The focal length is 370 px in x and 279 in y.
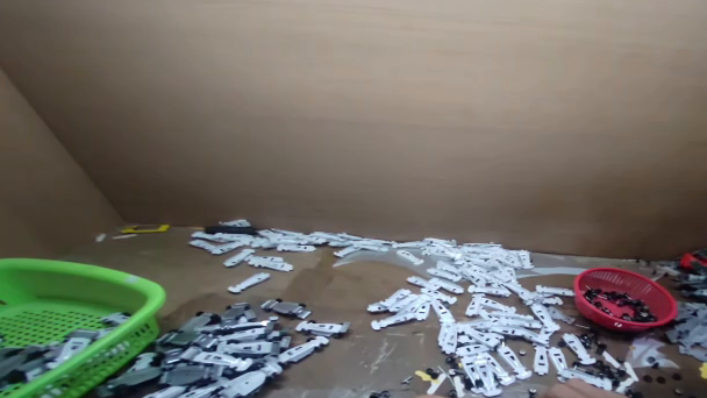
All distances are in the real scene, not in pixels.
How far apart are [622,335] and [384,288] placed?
34.9cm

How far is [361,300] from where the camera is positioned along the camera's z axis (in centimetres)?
51.3

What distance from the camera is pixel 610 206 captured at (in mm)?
516

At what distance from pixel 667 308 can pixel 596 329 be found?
0.359ft

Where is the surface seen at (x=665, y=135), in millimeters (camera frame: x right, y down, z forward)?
(414, -127, 441)

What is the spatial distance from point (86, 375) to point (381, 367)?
291 millimetres

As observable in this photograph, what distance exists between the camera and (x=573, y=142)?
0.492 m

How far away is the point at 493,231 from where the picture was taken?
2.008ft

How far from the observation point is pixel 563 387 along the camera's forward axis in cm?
22.8

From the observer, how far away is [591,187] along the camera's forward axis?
1.681 ft

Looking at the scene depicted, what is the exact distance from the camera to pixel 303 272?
611mm

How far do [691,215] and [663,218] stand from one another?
0.043 m

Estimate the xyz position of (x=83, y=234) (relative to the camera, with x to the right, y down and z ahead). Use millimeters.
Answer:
(-452, 98, 814)

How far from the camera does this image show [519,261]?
0.566 metres

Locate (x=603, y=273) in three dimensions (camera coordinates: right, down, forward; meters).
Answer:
(0.379, 0.141, 0.479)

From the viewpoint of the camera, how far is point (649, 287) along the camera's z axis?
432mm
